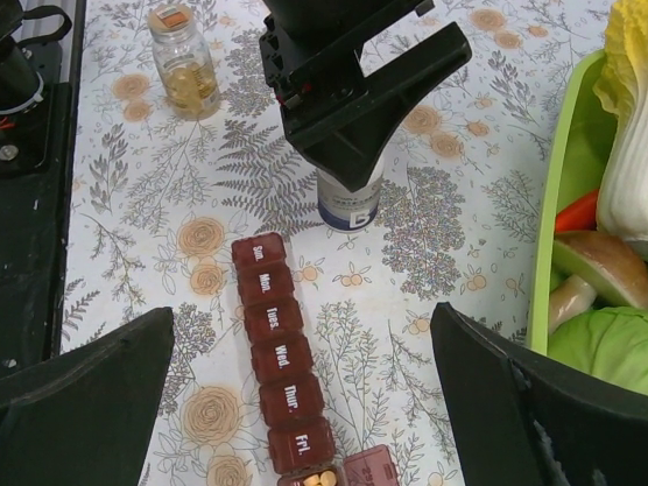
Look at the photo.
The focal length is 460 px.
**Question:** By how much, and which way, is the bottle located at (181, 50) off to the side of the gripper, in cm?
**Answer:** Should be 10.9 cm left.

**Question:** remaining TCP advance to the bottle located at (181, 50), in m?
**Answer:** Looks like 0.309 m.

